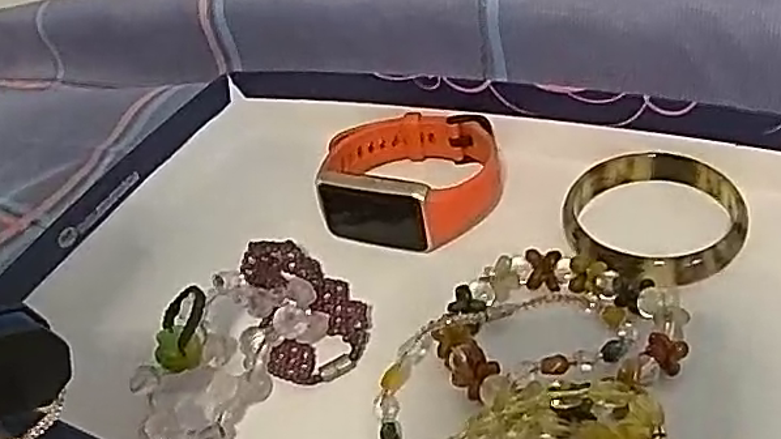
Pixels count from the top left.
What's the camera's distance to the orange watch in cm? Tell me briefly.
Answer: From the viewpoint of this photo, the orange watch is 27 cm away.
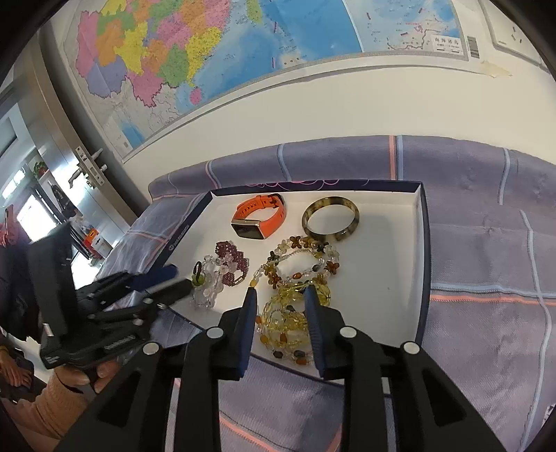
What's the camera's distance to the orange watch in cm? Tell me briefly.
Answer: From the viewpoint of this photo, the orange watch is 23 cm away.
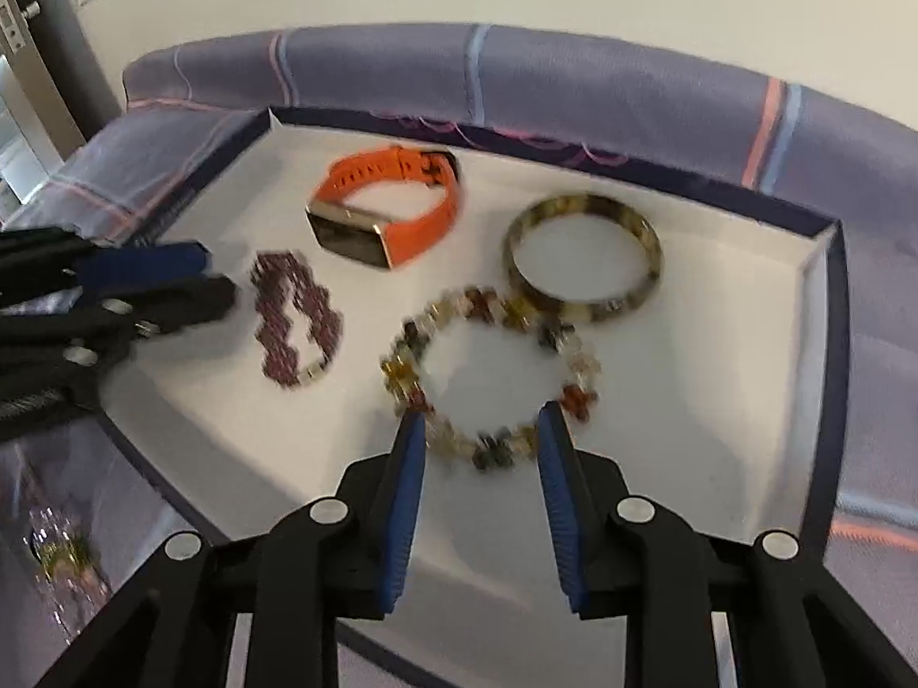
What's the camera's distance to the orange watch in cm? Tell me briefly.
Answer: From the viewpoint of this photo, the orange watch is 18 cm away.
